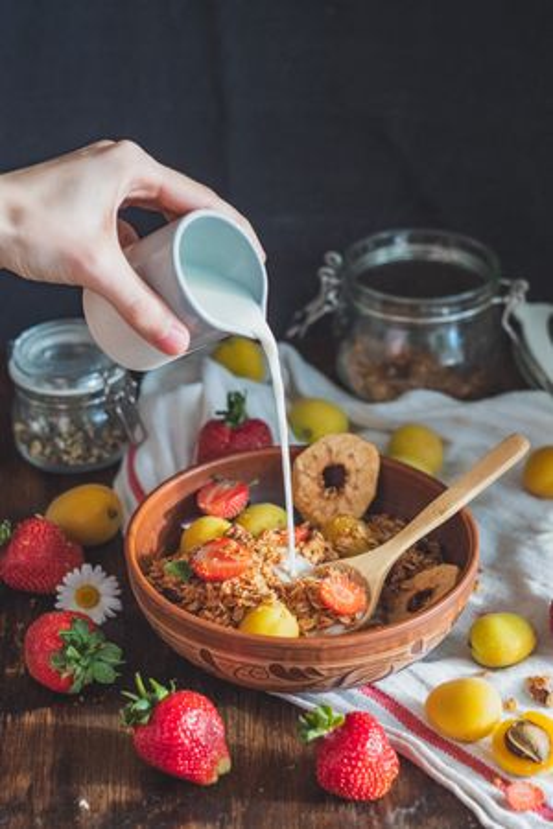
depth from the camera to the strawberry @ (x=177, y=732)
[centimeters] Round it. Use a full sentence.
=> From where the picture was taken, the strawberry @ (x=177, y=732) is about 103 cm away.
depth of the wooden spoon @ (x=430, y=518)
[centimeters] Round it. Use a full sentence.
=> From where the picture was taken, the wooden spoon @ (x=430, y=518) is about 113 cm away.
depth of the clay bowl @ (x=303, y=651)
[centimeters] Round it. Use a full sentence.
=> From where the picture was taken, the clay bowl @ (x=303, y=651) is about 105 cm away.
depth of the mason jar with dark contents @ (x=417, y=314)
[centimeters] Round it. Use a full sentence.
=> From where the picture was taken, the mason jar with dark contents @ (x=417, y=314) is about 135 cm away.
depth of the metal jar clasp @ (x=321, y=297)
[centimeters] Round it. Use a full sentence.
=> From where the picture was taken, the metal jar clasp @ (x=321, y=297) is about 141 cm away.
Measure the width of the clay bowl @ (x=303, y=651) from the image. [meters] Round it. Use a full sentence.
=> The real-world width of the clay bowl @ (x=303, y=651) is close to 0.17 m.
